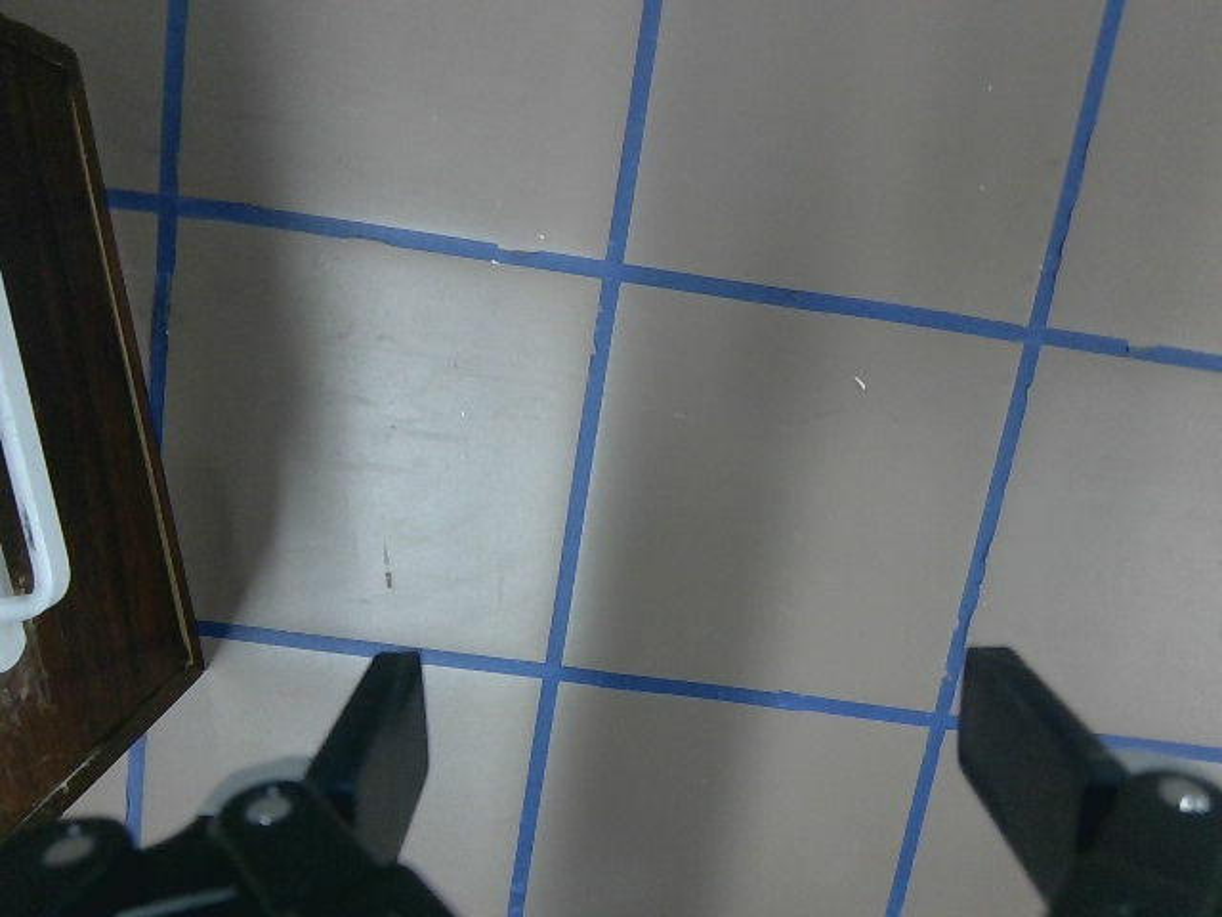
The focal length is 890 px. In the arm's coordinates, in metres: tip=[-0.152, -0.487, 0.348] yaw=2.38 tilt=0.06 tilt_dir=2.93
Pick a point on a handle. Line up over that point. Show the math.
Handle: at (20, 430)
Where the gripper would land: (630, 418)
Gap right in the image ≈ -0.228 m
Gap up in the image ≈ 0.022 m
Image right, in the arm's axes = (cos(yaw), sin(yaw)) = (cos(2.38), sin(2.38)) = (-0.724, 0.690)
Image up, in the arm's axes = (-sin(yaw), cos(yaw)) = (-0.690, -0.724)
Move = gap right × image right + gap up × image up = -0.228 × (-0.724, 0.690) + 0.022 × (-0.690, -0.724) = (0.150, -0.173) m
Target = tip + move = (-0.152, -0.487) + (0.150, -0.173) = (-0.002, -0.660) m
Length of the move = √(0.150² + (-0.173)²) = 0.229 m
Lined up to begin with (within 0.02 m)? 0.229 ≥ 0.02, so no
